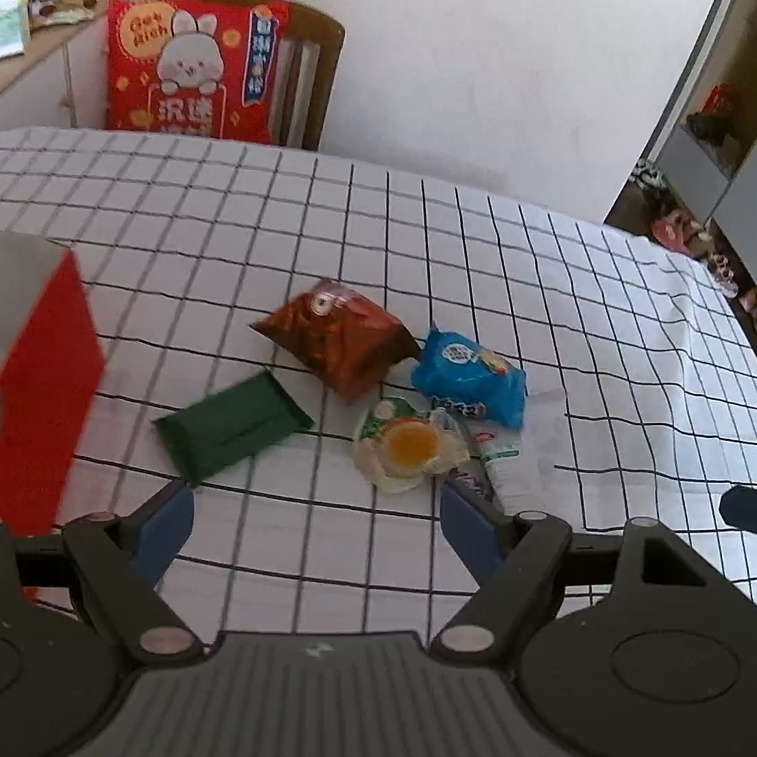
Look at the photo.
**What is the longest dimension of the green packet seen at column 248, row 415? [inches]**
3.3 in

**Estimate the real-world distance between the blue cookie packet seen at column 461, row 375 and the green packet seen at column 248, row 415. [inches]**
5.5 in

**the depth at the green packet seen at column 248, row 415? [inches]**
12.4 in

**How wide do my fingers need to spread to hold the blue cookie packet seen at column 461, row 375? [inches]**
1.8 in

